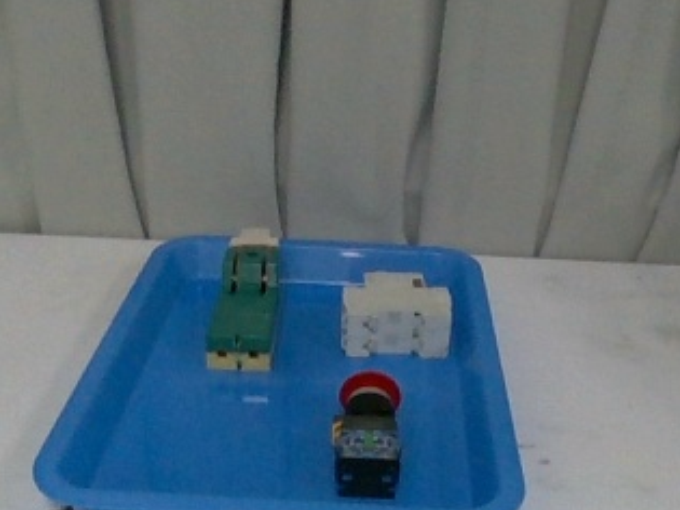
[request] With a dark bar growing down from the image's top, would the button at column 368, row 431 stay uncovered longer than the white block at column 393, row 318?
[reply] yes
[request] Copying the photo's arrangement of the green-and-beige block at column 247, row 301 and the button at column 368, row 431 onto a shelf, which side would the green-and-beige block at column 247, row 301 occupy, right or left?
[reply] left
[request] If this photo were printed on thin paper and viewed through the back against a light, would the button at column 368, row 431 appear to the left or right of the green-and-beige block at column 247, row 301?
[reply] left
